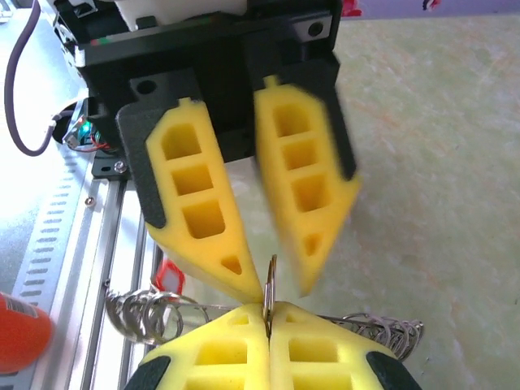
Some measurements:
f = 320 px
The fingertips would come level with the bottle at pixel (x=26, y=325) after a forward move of 0.107 metres.
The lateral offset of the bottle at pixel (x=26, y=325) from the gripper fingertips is 0.182 metres left.
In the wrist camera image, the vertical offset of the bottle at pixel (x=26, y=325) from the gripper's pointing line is 0.118 metres down.
